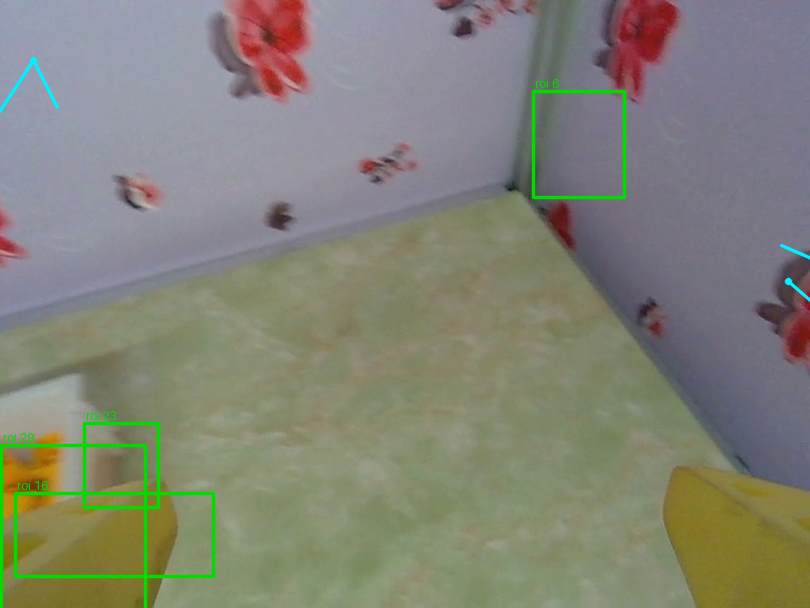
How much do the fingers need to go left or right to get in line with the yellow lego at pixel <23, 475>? 305 mm to the left
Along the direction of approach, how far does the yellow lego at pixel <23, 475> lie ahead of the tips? 223 mm
